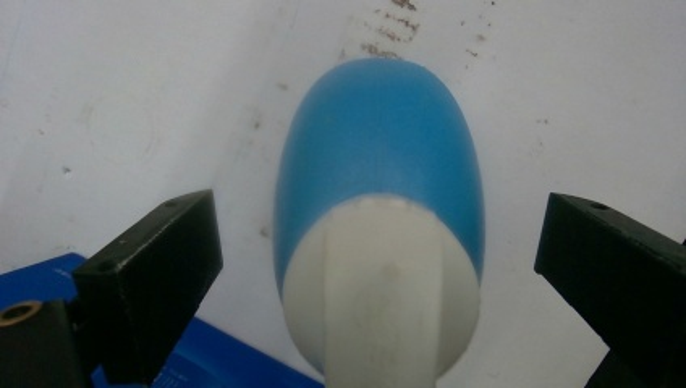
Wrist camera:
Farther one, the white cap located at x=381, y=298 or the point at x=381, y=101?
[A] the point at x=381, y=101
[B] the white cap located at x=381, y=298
A
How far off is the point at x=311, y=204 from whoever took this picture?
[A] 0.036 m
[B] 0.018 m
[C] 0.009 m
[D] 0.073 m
D
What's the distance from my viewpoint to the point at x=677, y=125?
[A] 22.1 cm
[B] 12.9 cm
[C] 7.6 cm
A
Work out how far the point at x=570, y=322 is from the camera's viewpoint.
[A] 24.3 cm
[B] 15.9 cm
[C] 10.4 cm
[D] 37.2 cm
A
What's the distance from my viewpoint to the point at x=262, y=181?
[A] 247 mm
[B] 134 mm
A
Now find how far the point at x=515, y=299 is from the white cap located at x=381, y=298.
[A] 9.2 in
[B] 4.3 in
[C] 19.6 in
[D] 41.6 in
A
